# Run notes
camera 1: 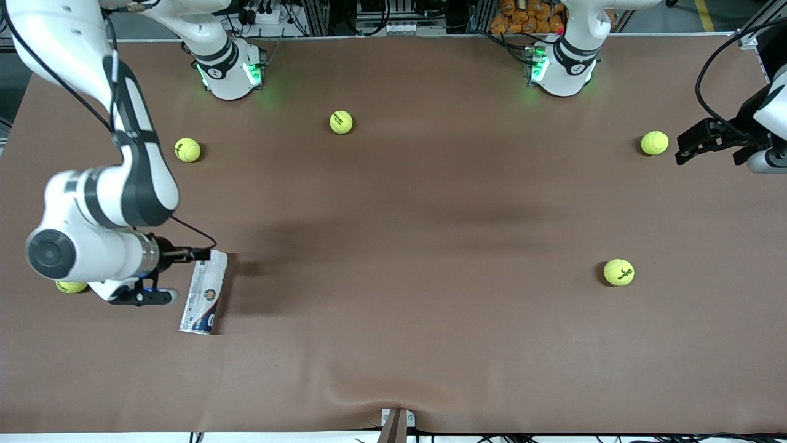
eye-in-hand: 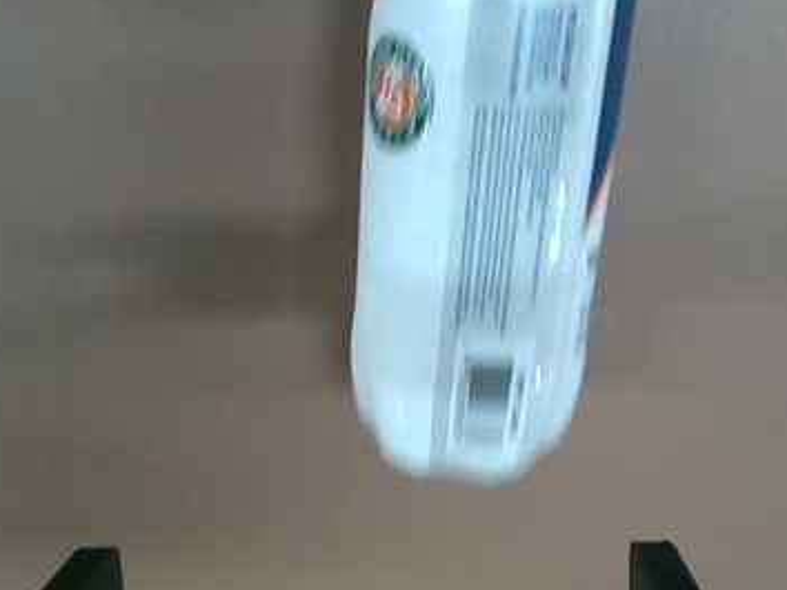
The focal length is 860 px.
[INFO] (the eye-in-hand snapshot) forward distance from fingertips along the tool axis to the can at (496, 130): 5.9 centimeters.
